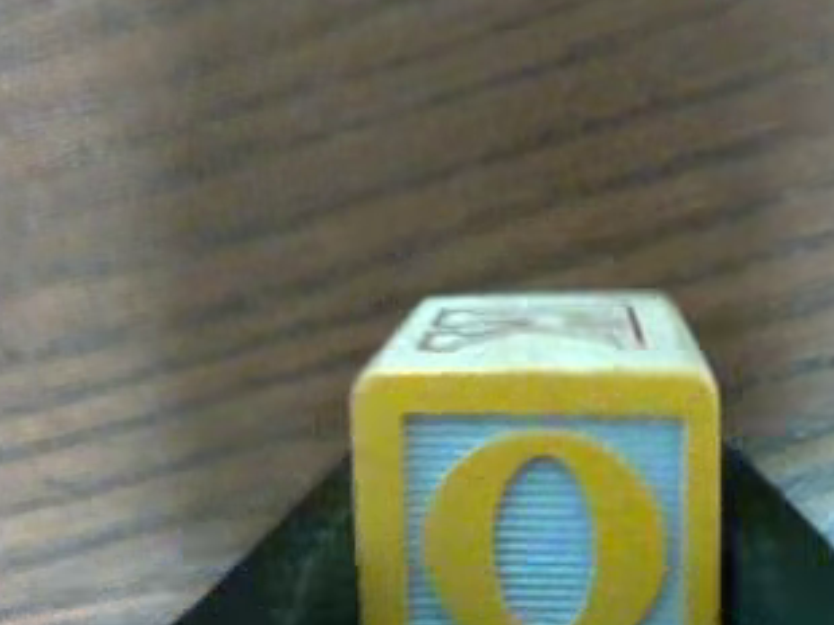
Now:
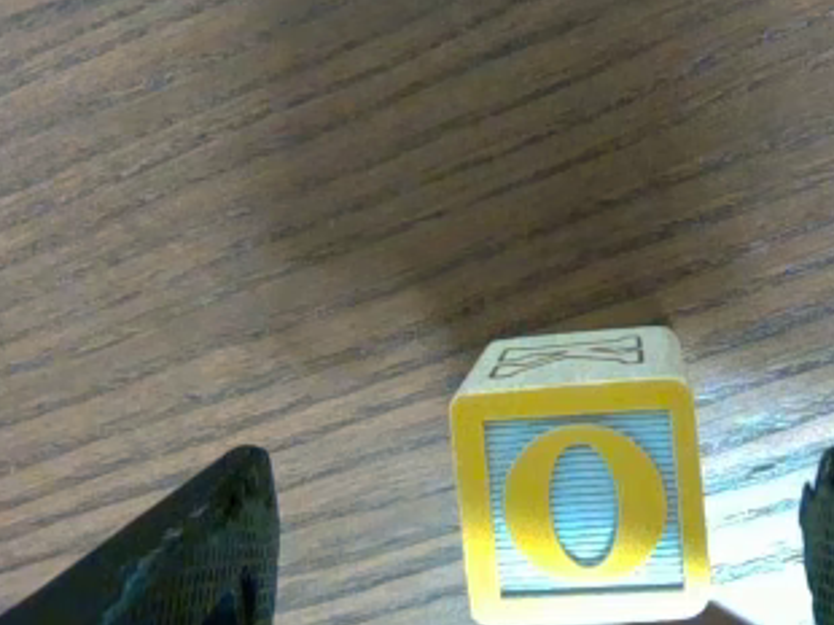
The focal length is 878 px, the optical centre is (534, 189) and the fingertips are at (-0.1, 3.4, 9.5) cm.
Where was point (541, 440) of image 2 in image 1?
[488, 447]
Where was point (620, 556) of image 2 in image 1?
out of view
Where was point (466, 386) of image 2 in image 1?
[382, 361]
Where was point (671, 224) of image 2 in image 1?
[678, 158]
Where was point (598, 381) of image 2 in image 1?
[580, 368]
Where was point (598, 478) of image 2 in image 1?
[568, 508]
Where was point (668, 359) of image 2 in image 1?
[678, 344]
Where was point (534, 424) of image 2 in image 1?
[479, 423]
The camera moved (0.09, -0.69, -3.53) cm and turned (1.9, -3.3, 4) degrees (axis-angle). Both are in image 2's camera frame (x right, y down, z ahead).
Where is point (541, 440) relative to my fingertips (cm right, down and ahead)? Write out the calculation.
In image 1: (488, 447)
Lens distortion: small
Corrected for the turn = (488, 447) rotated by (-1.9, 3.3, -4) degrees = (558, 480)
Shift in y = 480 - 440 = 40 px
Pixels from centre = 480 - 189 = 291 px
Depth = (focal length * move down - pixels from centre * move ahead) / shift = (878 * (-0.69) - 291 * (-3.53)) / 40 = (-605.82 - (-1027.23)) / 40 = 421.41 / 40 = 10.5 cm
Right of the camera = (x - centre x) * depth / focal length = (541 - 534) * 10.5 / 878 = 0.1 cm
Down from the camera = (y - centre y) * depth / focal length = (440 - 189) * 10.5 / 878 = 3.0 cm
Offset = (right, down, depth) - fingertips = (0.1, 3.0, 10.5) - (-0.1, 3.4, 9.5) = (0.2, -0.4, 1.0) cm
Between the fingers? maybe
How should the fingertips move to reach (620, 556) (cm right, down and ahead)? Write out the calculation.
In image 1: out of view, so can't triangulate
Depth ≈ 10.2 cm
Right of the camera = (x - centre x) * depth / focal length = (620 - 534) * 10.2 / 878 = 1.0 cm
Down from the camera = (y - centre y) * depth / focal length = (556 - 189) * 10.2 / 878 = 4.3 cm
Offset = (right, down, depth) - fingertips = (1.0, 4.3, 10.2) - (-0.1, 3.4, 9.5) = (1.1, 0.9, 0.7) cm
Between the fingers? maybe
